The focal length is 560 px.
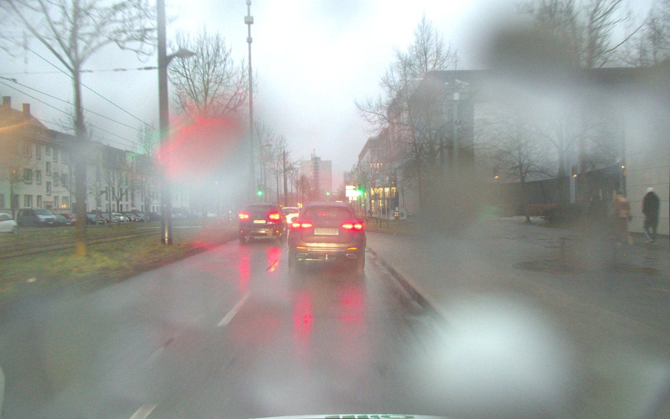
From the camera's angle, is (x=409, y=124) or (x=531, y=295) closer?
(x=531, y=295)

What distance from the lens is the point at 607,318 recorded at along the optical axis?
720 cm

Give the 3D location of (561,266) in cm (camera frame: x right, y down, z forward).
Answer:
(501, 130, 1277)

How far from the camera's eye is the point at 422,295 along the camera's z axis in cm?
954

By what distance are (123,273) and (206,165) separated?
14.6 metres

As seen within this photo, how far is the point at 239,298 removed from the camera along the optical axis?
31.1ft

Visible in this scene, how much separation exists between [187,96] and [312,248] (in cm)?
1579

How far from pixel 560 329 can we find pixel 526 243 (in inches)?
544

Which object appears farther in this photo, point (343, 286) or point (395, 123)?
point (395, 123)

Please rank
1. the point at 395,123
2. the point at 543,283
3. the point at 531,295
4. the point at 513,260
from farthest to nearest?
the point at 395,123 > the point at 513,260 > the point at 543,283 > the point at 531,295

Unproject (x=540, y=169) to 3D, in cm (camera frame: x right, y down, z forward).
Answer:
(1284, -225, 3612)

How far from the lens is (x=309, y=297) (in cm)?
1259

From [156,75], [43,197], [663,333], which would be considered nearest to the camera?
[663,333]

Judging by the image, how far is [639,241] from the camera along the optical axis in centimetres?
1892

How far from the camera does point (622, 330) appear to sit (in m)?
6.47

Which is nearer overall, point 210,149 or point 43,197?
point 210,149

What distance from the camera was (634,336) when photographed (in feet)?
20.7

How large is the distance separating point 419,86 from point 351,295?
2012 centimetres

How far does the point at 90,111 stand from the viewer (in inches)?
515

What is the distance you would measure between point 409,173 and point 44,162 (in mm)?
60922

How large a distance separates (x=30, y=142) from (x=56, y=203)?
32.6 feet

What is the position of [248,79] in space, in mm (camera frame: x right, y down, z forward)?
(-4182, -5539, 25783)

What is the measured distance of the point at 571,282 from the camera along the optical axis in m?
10.2
